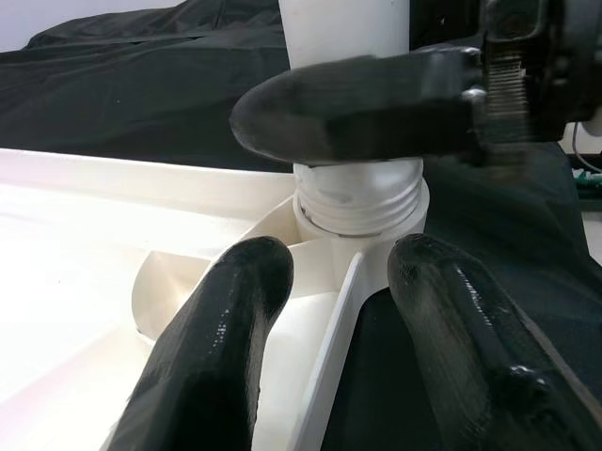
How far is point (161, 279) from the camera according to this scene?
0.163 m

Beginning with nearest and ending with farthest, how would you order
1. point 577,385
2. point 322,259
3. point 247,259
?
point 577,385
point 247,259
point 322,259

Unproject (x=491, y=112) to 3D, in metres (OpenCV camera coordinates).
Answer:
(0.043, -0.026, 0.088)

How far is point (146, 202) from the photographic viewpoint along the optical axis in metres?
0.223

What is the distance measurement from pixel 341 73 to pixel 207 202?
0.132m

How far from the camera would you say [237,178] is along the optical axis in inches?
7.37

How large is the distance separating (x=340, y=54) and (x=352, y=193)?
5.0cm

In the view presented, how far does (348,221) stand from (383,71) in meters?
0.067

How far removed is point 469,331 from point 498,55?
0.064 meters

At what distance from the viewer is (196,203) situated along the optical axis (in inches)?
8.25

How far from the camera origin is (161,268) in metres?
0.164

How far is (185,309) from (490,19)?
9.0cm

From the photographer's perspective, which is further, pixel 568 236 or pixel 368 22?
pixel 568 236

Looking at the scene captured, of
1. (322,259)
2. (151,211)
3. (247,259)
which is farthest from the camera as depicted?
(151,211)

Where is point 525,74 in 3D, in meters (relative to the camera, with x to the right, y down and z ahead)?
(0.051, -0.034, 0.088)

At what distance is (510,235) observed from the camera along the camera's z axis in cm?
18.6

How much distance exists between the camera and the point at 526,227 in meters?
0.187

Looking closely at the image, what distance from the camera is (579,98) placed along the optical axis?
8.8 cm

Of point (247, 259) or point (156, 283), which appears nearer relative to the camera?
point (247, 259)

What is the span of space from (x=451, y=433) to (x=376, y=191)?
0.085 meters

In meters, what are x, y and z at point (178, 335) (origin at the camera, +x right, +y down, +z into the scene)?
(-0.020, 0.018, 0.062)

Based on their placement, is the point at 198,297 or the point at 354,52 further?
the point at 354,52

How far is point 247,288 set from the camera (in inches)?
2.86
